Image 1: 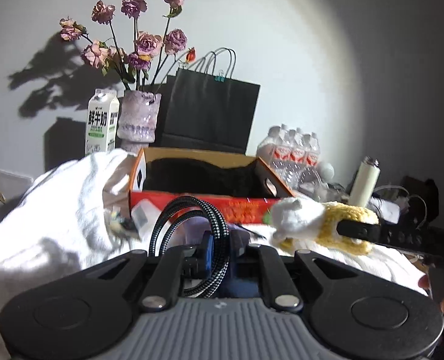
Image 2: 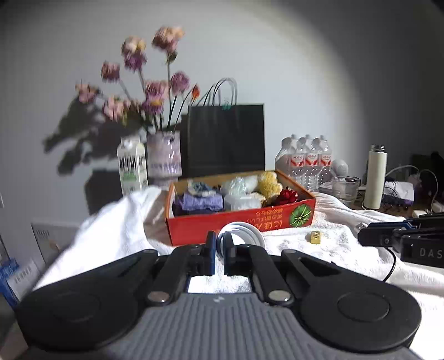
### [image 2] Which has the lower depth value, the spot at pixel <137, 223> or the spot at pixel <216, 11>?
Going with the spot at pixel <137, 223>.

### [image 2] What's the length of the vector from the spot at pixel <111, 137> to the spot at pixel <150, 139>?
The distance is about 23.9 centimeters.

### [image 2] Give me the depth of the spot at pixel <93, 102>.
70.0 centimeters from the camera.

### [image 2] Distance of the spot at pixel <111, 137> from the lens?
Approximately 74.3 centimeters.

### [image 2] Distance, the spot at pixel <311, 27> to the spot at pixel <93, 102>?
Just about 98.8 centimeters.

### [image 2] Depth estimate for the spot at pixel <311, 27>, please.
Looks like 63.6 centimeters.

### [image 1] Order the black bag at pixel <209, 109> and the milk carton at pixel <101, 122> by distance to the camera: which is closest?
The milk carton is closer.

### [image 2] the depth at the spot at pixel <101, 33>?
About 61.7 centimeters from the camera.

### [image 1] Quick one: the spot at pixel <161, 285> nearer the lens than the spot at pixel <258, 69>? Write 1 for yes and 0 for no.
1

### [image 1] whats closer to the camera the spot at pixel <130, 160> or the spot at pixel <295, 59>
That would be the spot at pixel <130, 160>.

